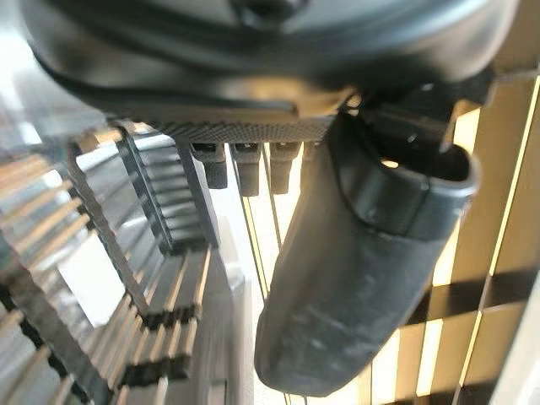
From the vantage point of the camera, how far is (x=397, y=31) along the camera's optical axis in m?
0.042

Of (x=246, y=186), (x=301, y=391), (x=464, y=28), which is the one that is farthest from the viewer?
(x=246, y=186)

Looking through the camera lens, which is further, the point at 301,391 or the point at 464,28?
the point at 301,391

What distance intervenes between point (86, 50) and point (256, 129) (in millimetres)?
43

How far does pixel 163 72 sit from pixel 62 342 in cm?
20.6

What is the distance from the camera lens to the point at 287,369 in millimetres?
71

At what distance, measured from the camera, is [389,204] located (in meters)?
0.046

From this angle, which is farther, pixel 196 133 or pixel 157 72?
pixel 196 133

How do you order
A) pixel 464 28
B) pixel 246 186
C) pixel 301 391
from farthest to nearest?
pixel 246 186 → pixel 301 391 → pixel 464 28

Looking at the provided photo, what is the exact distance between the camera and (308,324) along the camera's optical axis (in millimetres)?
62

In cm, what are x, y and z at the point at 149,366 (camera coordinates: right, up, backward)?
(-11.2, -13.2, -22.4)

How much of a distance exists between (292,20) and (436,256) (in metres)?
0.051

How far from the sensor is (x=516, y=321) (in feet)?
2.466

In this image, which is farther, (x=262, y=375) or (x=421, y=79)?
(x=262, y=375)

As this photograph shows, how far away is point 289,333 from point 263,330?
13 millimetres

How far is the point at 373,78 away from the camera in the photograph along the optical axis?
4.9 centimetres

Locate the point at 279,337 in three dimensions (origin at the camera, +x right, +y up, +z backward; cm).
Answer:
(0.0, -3.3, -6.8)

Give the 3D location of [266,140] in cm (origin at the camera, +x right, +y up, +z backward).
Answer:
(-0.5, 2.6, -9.2)

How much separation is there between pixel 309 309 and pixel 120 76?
6.2 centimetres

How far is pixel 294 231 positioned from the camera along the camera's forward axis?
0.207 ft

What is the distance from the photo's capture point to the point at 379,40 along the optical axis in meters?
0.043

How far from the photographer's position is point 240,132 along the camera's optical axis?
81 mm

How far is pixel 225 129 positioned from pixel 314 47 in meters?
0.040
